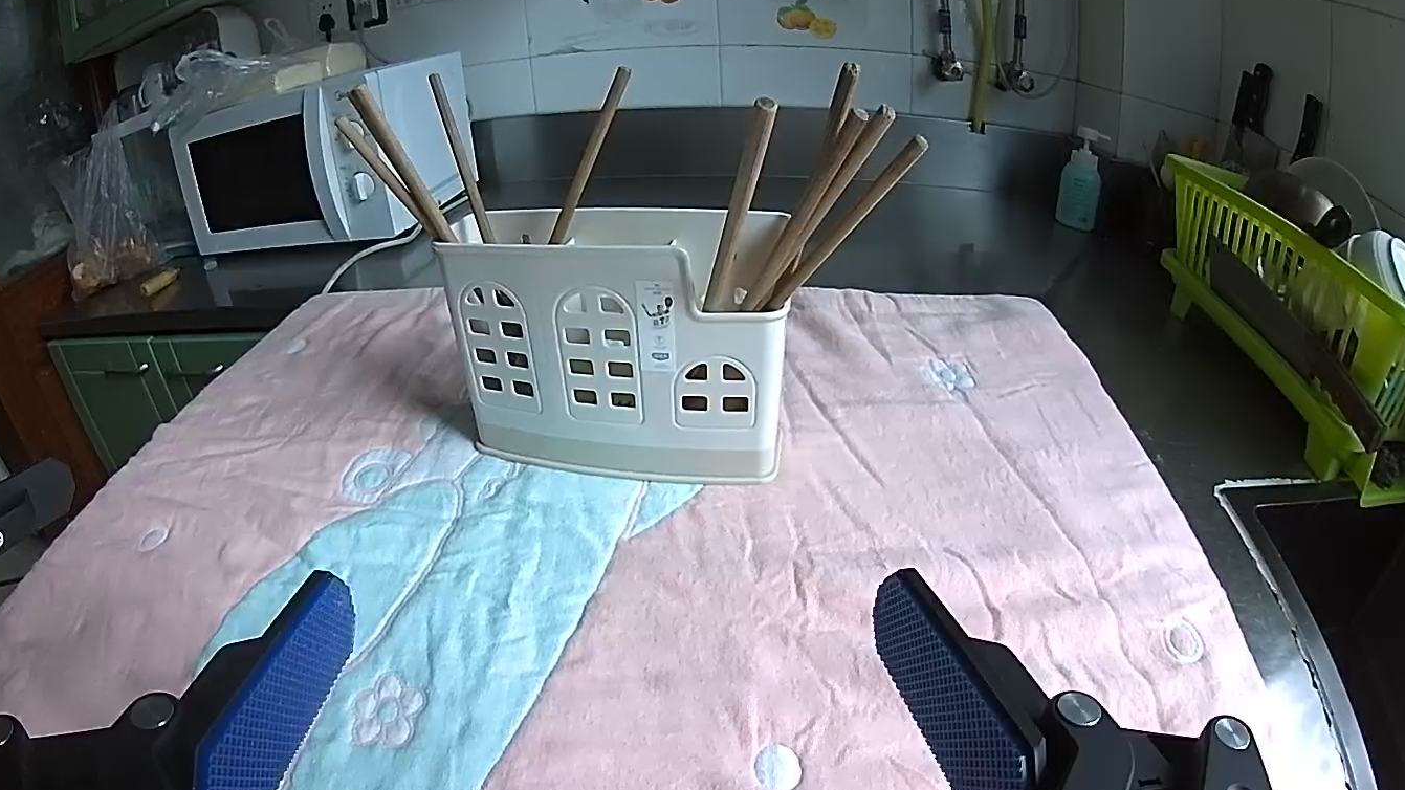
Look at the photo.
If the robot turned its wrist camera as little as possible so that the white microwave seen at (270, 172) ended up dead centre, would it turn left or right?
left

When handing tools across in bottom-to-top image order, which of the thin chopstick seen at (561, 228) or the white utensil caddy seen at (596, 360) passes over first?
the white utensil caddy

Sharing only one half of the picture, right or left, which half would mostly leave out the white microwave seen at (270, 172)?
right

